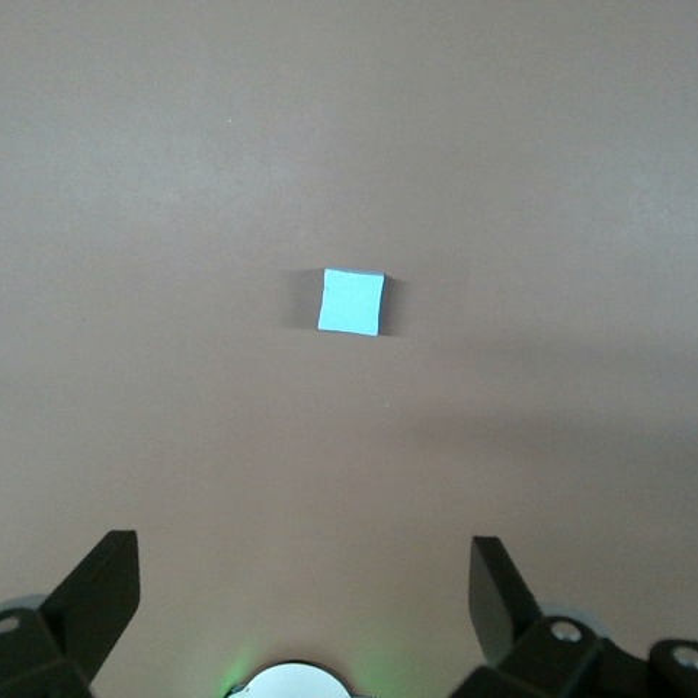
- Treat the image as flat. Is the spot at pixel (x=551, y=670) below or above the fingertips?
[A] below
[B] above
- [A] below
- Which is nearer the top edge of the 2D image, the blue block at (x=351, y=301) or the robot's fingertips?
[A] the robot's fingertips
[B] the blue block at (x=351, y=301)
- [B] the blue block at (x=351, y=301)
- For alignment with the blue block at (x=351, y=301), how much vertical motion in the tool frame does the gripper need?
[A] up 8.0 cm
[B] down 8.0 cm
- [A] up 8.0 cm
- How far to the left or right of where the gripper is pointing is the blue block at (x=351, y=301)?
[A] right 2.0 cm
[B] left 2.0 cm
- [A] right 2.0 cm
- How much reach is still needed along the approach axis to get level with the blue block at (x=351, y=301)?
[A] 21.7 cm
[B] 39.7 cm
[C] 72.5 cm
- [B] 39.7 cm
